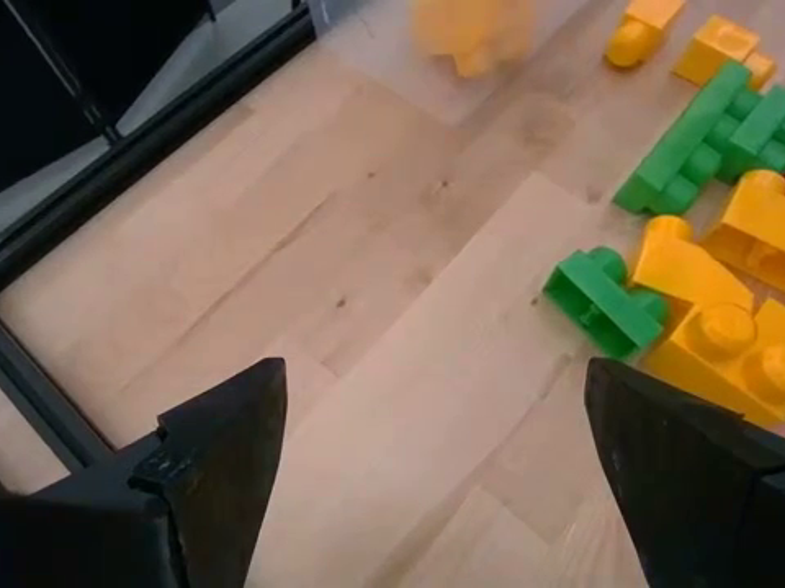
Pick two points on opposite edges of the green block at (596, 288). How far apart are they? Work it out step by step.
Actual span ≈ 6.3 cm
Endpoints: (566, 259), (651, 342)
Span in the image = √((651 - 566)² + (342 - 259)²) = 119 px
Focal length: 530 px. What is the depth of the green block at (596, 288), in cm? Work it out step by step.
Depth = focal length · actual span / span in the image = 530 · 6.3 / 119 = 28.1 cm
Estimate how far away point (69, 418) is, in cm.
29.0
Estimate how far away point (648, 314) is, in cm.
28.2
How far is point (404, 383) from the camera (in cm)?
30.5
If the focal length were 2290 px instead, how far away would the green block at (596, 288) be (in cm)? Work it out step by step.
Depth = focal length · actual span / span in the image = 2290 · 6.3 / 119 = 121.2 cm
